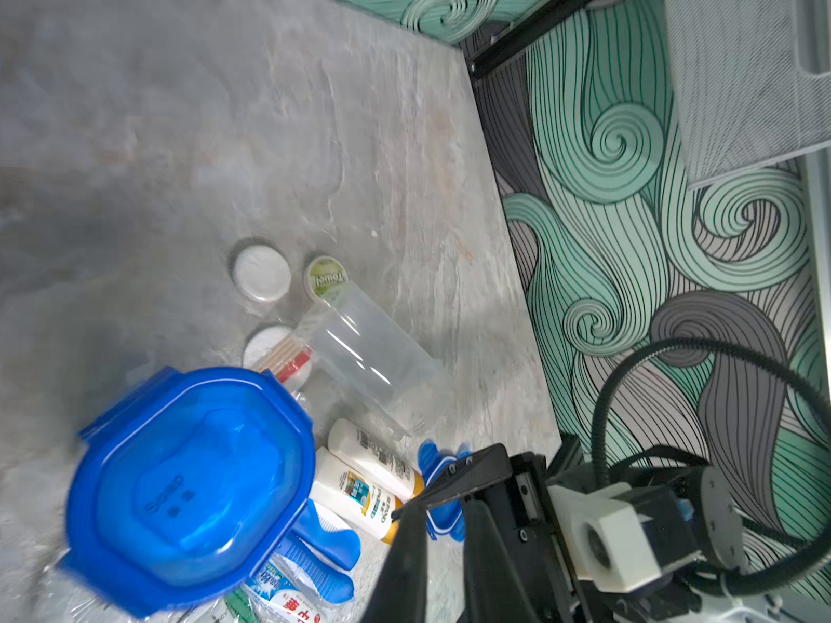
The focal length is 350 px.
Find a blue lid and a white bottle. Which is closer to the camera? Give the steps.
Blue lid: at (192, 481), depth ≈ 14.2 cm
White bottle: at (344, 491), depth ≈ 31.8 cm
Comparison: 14.2 < 31.8
Closer to the camera: blue lid
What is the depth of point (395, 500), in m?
0.366
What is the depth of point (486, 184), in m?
0.614
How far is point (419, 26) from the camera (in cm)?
50.5
